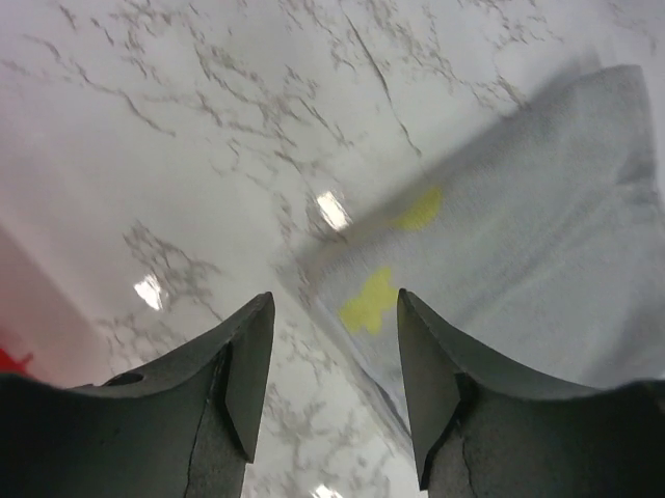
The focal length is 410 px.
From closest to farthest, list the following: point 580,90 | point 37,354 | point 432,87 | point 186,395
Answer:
point 186,395, point 37,354, point 432,87, point 580,90

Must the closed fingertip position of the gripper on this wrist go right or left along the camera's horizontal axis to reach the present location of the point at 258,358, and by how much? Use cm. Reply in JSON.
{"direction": "left", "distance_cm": 2.1}

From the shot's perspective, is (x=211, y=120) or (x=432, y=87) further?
(x=432, y=87)

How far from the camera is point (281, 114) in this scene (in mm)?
212

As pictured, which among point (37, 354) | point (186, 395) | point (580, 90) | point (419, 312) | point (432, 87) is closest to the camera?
point (186, 395)

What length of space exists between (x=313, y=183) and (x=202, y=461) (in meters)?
0.169

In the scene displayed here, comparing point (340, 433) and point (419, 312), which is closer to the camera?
point (419, 312)

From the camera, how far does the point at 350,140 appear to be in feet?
0.742

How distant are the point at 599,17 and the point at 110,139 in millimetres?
309

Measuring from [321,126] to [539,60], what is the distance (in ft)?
0.505

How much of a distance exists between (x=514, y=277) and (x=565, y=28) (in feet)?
0.543

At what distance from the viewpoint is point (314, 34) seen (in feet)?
0.691

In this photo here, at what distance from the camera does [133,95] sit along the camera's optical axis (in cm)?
18.8

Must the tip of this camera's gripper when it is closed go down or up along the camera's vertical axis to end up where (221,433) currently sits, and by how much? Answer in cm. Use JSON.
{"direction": "down", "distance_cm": 1.9}

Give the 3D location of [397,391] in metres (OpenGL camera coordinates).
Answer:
(0.038, -0.091, -0.263)

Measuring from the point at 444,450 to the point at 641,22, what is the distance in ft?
1.113

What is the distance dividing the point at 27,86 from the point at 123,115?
0.038m

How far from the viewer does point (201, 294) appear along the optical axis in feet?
0.698

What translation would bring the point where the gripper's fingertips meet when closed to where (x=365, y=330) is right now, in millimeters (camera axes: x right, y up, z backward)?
(18, -30, -97)

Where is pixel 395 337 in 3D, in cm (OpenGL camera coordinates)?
(3.5, -5.4, -25.2)

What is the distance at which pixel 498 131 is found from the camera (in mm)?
257

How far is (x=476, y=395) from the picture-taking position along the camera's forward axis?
6.6cm

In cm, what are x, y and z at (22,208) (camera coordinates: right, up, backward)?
(-14.2, 1.9, -18.1)

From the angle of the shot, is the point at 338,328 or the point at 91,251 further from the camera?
the point at 338,328

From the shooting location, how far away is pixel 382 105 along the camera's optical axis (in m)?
0.229

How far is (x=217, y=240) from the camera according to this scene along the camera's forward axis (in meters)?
0.211

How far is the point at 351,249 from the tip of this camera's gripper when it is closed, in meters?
0.090
